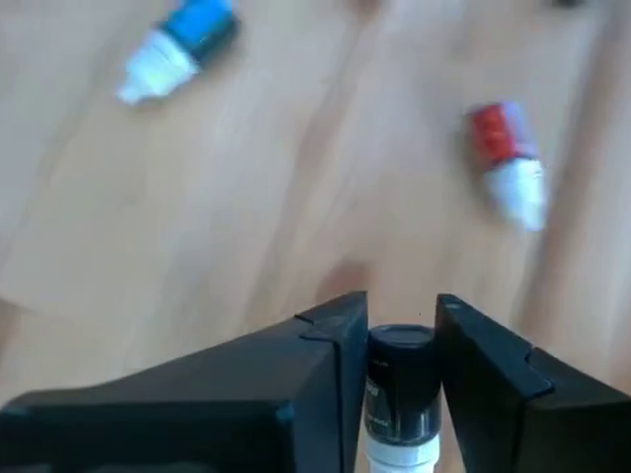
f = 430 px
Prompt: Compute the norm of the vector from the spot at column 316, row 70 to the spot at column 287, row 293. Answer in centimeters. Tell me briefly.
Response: Roughly 8.7 cm in a straight line.

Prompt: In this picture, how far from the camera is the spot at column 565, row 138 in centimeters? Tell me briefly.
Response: Approximately 16.8 cm.

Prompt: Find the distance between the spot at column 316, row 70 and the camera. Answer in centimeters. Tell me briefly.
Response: Approximately 16.8 cm.

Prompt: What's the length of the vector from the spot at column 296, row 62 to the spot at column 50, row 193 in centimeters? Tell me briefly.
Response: Estimated: 10.0 cm.

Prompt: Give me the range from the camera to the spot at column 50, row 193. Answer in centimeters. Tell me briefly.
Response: Close to 15.9 cm.

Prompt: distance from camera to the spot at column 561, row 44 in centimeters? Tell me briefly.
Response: It's about 17.4 cm away.

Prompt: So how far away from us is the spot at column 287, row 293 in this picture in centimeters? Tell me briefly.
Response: The depth is 15.6 cm.

